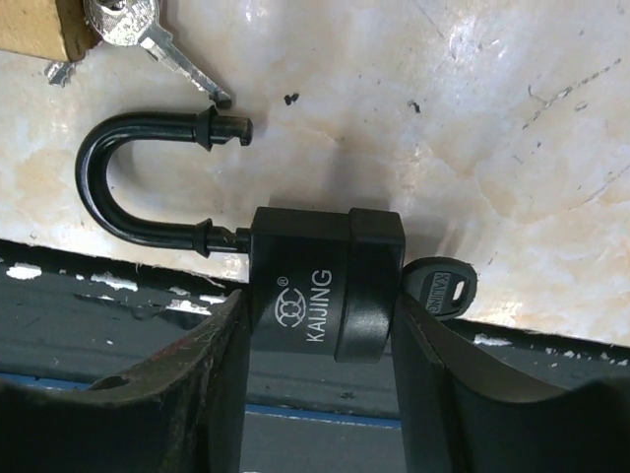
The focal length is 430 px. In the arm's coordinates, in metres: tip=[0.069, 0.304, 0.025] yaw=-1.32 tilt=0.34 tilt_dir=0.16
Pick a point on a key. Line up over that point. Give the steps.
Key: pixel (130, 33)
Spot straight below the gripper: (329, 298)
Offset right in the picture ≈ -0.052 m
Offset up in the picture ≈ 0.083 m
Picture right, in the arm's axes = (cos(yaw), sin(yaw)) = (cos(-1.32), sin(-1.32)) = (0.248, -0.969)
Picture up, in the arm's axes = (-sin(yaw), cos(yaw)) = (0.969, 0.248)
Move = offset right × picture right + offset up × picture up = -0.052 × (0.248, -0.969) + 0.083 × (0.969, 0.248) = (0.068, 0.071) m
Goal = tip + move = (0.069, 0.304) + (0.068, 0.071) = (0.137, 0.375) m
Length of the move = √(0.068² + 0.071²) = 0.098 m
Lined up before moving (within 0.02 m)? 0.098 ≥ 0.02, so no
